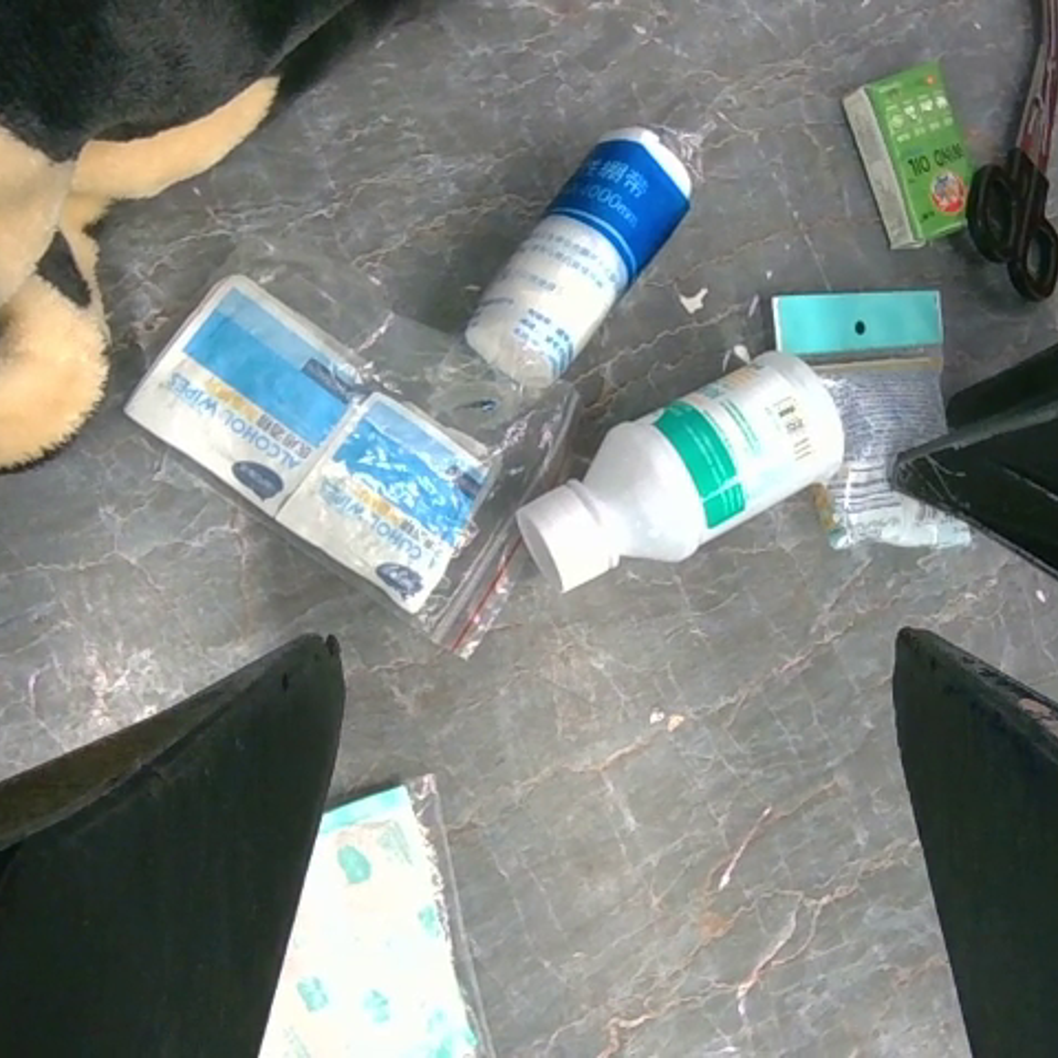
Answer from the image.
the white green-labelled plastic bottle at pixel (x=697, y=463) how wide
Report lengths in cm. 4.1 cm.
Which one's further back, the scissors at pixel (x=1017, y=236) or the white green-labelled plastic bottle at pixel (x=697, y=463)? The scissors.
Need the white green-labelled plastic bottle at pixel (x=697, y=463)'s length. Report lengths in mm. 103 mm.
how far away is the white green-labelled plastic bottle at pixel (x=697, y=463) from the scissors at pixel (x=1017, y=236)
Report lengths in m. 0.172 m.
